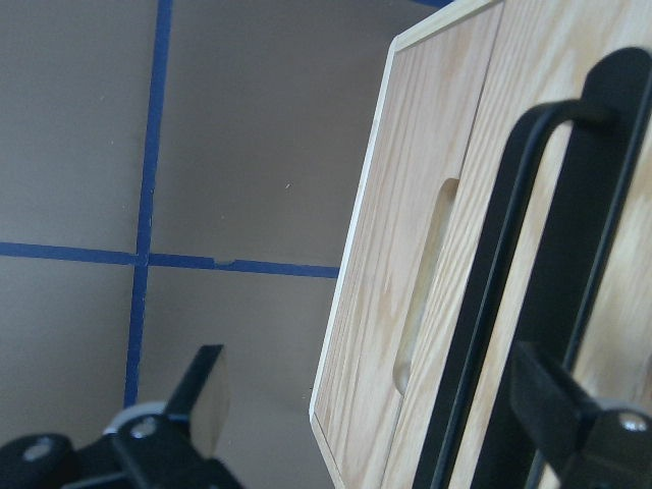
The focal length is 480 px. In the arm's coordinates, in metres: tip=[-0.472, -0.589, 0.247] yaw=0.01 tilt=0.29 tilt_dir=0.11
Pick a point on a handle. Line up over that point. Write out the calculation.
Handle: at (603, 116)
Where the gripper would land: (271, 240)
Offset right in the image ≈ 0.072 m
Offset up in the image ≈ 0.077 m
Image right, in the arm's axes = (cos(yaw), sin(yaw)) = (cos(0.01), sin(0.01)) = (1.000, 0.010)
Image up, in the arm's axes = (-sin(yaw), cos(yaw)) = (-0.010, 1.000)
Move = offset right × image right + offset up × image up = 0.072 × (1.000, 0.010) + 0.077 × (-0.010, 1.000) = (0.071, 0.078) m
Target = tip + move = (-0.472, -0.589) + (0.071, 0.078) = (-0.401, -0.511) m
Distance to move = √(0.071² + 0.078²) = 0.105 m
Lined up before moving (within 0.02 m)? 0.105 ≥ 0.02, so no
